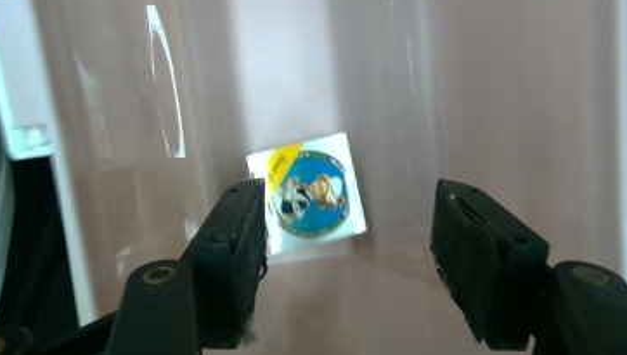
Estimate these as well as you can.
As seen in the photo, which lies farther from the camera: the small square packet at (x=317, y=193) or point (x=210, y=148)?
Point (x=210, y=148).
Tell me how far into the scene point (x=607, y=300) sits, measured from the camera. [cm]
5.9 cm.
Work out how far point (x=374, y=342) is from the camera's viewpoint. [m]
0.238 m.
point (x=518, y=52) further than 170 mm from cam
Yes.
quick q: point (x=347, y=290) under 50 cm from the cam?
Yes.
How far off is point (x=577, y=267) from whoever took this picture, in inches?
2.7 in.
